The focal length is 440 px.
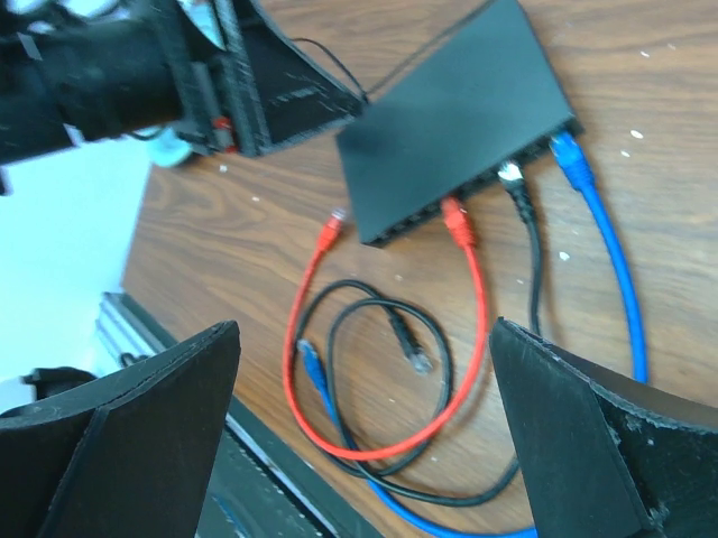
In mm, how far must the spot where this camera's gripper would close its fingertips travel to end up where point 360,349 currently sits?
195

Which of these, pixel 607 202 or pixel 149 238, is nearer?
pixel 607 202

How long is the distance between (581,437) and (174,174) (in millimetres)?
635

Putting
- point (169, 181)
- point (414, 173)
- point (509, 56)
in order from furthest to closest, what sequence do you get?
point (169, 181) → point (414, 173) → point (509, 56)

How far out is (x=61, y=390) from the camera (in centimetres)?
40.9

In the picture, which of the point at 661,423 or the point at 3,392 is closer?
the point at 661,423

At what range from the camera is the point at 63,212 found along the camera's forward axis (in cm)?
63.3

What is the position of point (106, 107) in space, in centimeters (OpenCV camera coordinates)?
(-13.4, -8.6, 22.2)

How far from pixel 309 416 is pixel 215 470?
149 millimetres

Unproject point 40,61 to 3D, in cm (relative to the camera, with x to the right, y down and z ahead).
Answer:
(-15.3, -10.1, 20.4)

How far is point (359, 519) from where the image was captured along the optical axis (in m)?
0.323

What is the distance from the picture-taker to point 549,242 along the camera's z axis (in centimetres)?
25.6

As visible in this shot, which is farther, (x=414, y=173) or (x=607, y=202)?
(x=414, y=173)

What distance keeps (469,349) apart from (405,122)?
16.0cm

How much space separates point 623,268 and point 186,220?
19.89 inches

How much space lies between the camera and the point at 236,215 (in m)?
0.487

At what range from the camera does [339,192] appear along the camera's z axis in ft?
1.244

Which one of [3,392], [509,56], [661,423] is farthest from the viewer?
[3,392]

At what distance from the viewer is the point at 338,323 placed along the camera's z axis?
351 millimetres

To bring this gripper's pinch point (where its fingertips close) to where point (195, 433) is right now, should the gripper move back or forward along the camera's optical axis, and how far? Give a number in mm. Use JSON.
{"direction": "back", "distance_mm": 38}

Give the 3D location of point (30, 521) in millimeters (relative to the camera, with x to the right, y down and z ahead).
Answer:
(-48, 35, 62)

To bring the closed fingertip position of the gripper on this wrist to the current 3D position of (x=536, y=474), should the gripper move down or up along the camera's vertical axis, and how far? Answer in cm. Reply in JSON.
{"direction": "down", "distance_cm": 3.2}

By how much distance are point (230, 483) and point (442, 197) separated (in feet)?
1.115

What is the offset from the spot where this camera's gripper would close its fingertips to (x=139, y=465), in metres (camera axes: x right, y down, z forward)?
(-0.043, 0.019, -0.064)

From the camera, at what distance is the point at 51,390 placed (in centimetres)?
40.4

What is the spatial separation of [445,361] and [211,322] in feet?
1.013

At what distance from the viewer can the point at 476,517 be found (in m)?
0.263
